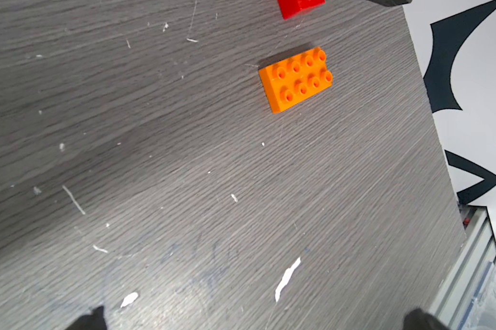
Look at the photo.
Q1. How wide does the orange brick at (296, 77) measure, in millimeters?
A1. About 31 mm.

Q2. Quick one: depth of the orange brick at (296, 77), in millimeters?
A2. About 241 mm.

